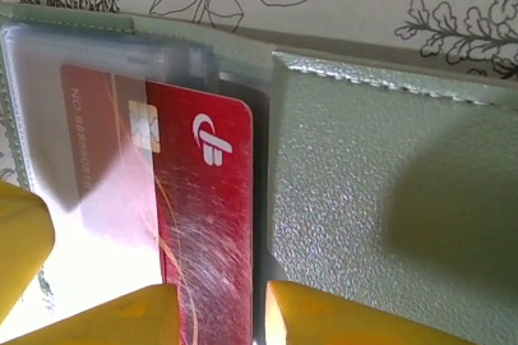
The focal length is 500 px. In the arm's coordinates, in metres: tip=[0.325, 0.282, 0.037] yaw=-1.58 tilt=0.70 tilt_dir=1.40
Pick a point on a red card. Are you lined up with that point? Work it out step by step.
Red card: pixel (207, 193)
Going straight down, the gripper lands at: (269, 266)
Gap right in the picture ~ -0.013 m
Gap up in the picture ~ 0.015 m
Picture right, in the arm's axes = (cos(yaw), sin(yaw)) = (cos(-1.58), sin(-1.58)) = (-0.009, -1.000)
Picture up, in the arm's axes = (-sin(yaw), cos(yaw)) = (1.000, -0.009)
Move = gap right * picture right + gap up * picture up = -0.013 * (-0.009, -1.000) + 0.015 * (1.000, -0.009) = (0.015, 0.013) m
New position = tip + move = (0.325, 0.282) + (0.015, 0.013) = (0.340, 0.295) m
Distance to move = sqrt(0.015**2 + 0.013**2) = 0.01985 m
Lined up (within 0.02 m)? 0.01985 < 0.02, so yes
